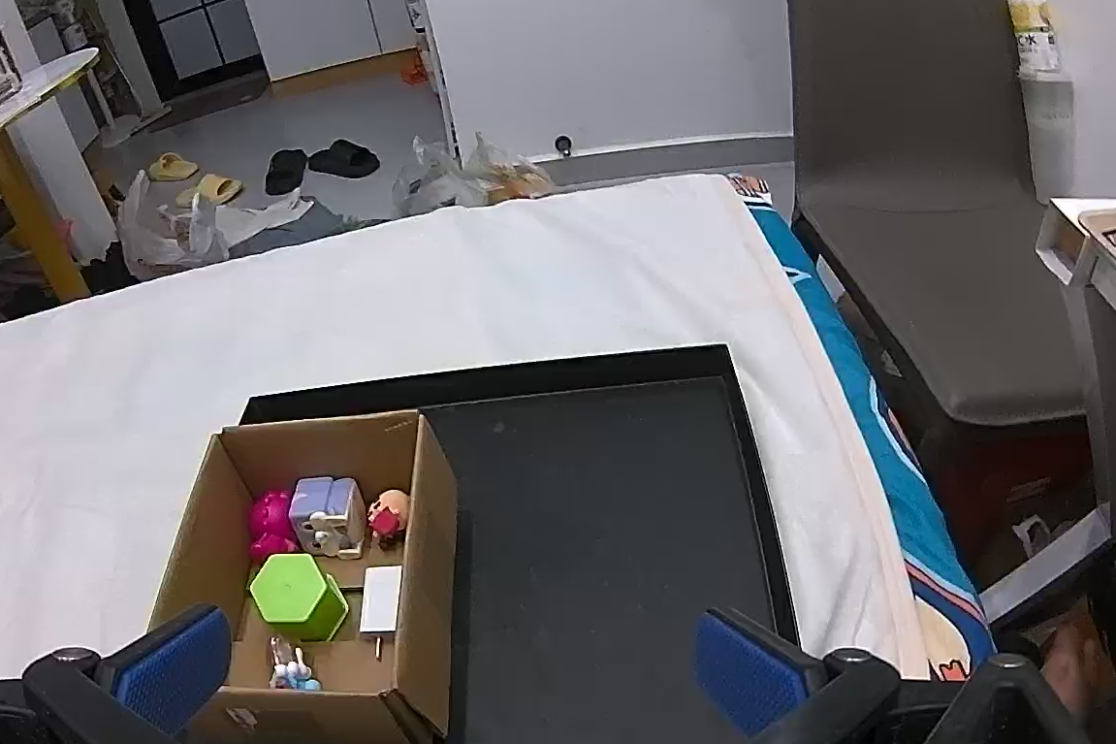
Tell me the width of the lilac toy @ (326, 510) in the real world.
5.0 cm
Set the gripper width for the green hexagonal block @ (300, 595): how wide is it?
6.4 cm
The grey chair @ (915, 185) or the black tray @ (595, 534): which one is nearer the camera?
the black tray
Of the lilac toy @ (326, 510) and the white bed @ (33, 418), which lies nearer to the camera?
the lilac toy
